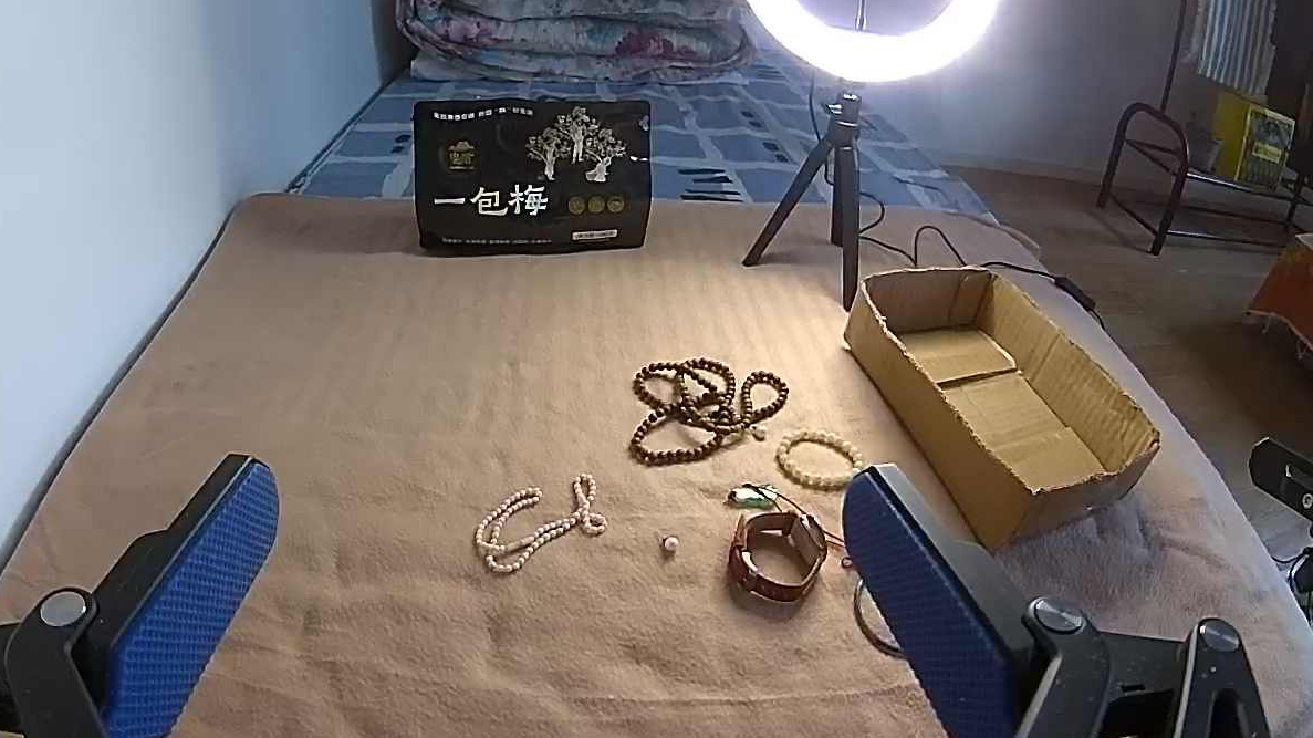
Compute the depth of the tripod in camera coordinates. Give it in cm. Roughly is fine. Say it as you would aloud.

Sixty centimetres

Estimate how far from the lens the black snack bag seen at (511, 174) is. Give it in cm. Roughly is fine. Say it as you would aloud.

Sixty-six centimetres

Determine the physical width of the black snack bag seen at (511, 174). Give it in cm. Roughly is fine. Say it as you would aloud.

Fifteen centimetres

